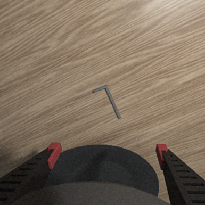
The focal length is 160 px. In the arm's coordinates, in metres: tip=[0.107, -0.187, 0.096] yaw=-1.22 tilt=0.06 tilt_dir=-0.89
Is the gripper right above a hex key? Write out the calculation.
Hex key: pixel (110, 97)
Where the gripper would land: (110, 99)
Gap right in the image ≈ -0.001 m
Gap up in the image ≈ 0.001 m
Image right, in the arm's axes = (cos(yaw), sin(yaw)) = (cos(-1.22), sin(-1.22)) = (0.344, -0.939)
Image up, in the arm's axes = (-sin(yaw), cos(yaw)) = (0.939, 0.344)
Move = gap right × image right + gap up × image up = -0.001 × (0.344, -0.939) + 0.001 × (0.939, 0.344) = (0.001, 0.001) m
Target = tip + move = (0.107, -0.187) + (0.001, 0.001) = (0.108, -0.186) m
Length of the move = √(0.001² + 0.001²) = 0.001 m
Lined up (within 0.02 m)? 0.001 < 0.02, so yes
